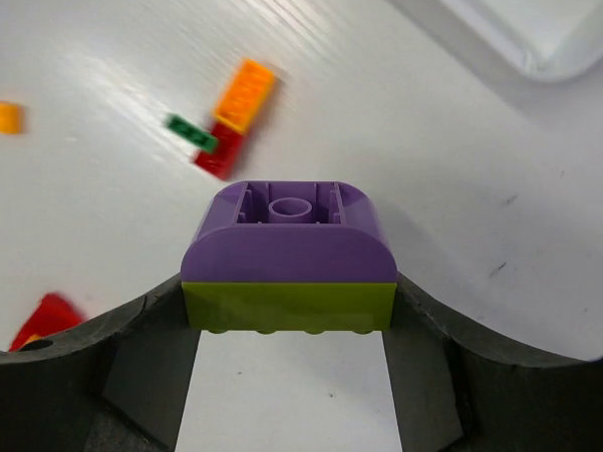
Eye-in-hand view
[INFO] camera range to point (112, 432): 8 centimeters
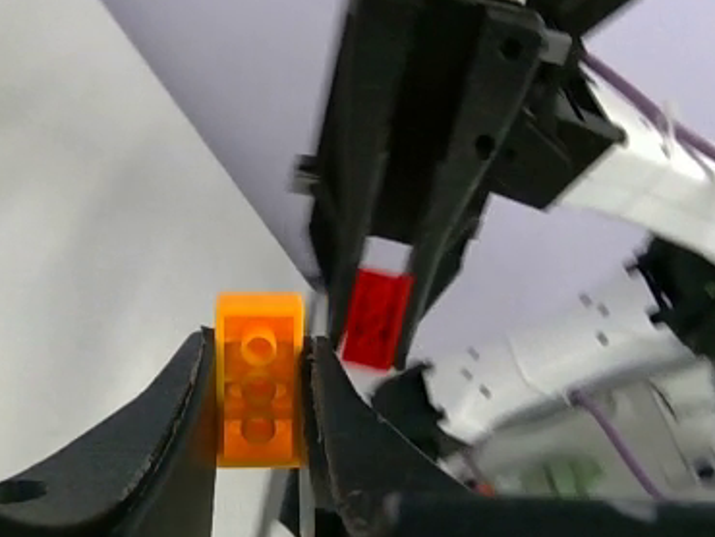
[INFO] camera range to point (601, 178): 42 centimeters
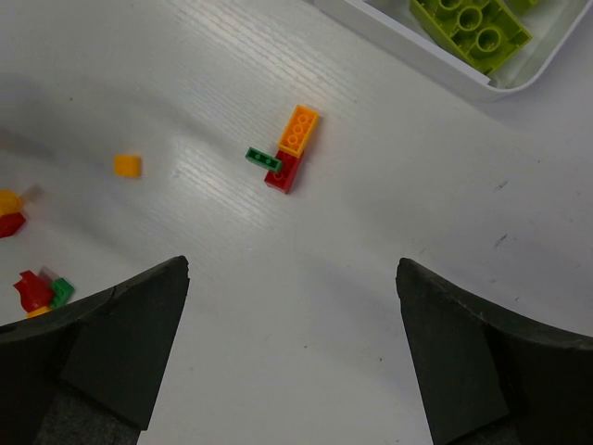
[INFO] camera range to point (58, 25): 28 centimeters
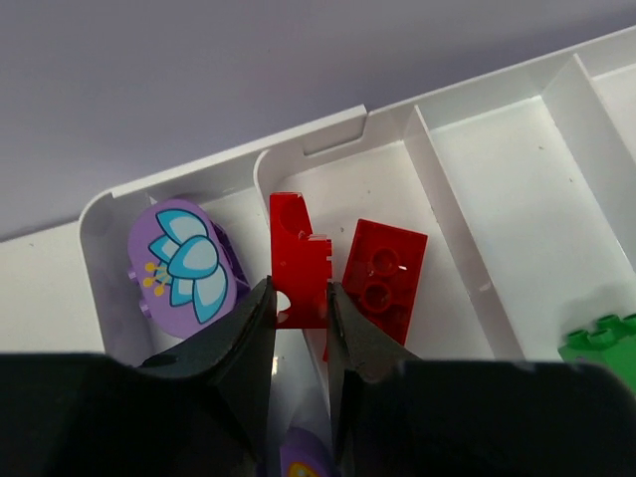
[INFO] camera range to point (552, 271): 19 centimeters
